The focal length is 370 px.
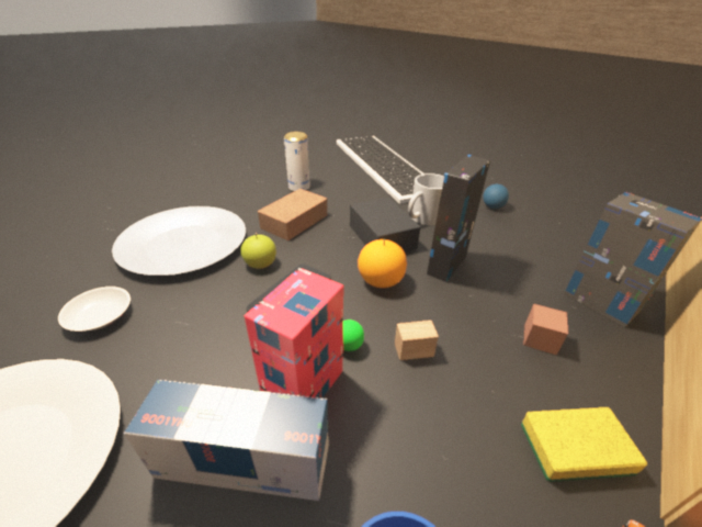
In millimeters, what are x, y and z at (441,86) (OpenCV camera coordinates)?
(468, -916, 1932)

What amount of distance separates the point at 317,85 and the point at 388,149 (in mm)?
990

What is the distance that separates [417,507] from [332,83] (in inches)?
76.65

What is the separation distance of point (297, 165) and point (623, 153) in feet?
3.451

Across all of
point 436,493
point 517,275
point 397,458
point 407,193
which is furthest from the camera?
point 407,193

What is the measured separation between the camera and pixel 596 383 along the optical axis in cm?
49.5

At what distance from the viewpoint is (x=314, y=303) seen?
0.388m

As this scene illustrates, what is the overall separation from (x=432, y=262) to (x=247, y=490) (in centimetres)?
43.5

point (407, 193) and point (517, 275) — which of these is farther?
point (407, 193)

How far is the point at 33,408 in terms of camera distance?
1.464 ft

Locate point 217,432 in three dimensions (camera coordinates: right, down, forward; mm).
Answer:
(-121, 153, 339)

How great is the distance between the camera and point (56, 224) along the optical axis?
2.577ft

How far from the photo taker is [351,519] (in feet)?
1.195

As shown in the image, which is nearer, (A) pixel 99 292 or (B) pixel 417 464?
(B) pixel 417 464

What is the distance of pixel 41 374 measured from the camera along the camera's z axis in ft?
1.544

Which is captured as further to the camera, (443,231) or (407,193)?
(407,193)

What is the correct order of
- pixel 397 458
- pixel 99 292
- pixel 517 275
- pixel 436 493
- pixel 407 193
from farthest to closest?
pixel 407 193
pixel 517 275
pixel 99 292
pixel 397 458
pixel 436 493

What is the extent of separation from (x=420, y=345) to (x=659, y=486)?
28.6 cm

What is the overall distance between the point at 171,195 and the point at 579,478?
0.927m

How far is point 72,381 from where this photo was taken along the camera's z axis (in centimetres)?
46.5

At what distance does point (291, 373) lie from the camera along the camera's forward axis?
385 mm

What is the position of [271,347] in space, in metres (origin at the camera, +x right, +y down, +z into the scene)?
(-0.080, 0.085, 0.377)

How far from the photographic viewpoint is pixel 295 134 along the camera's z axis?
0.868 meters
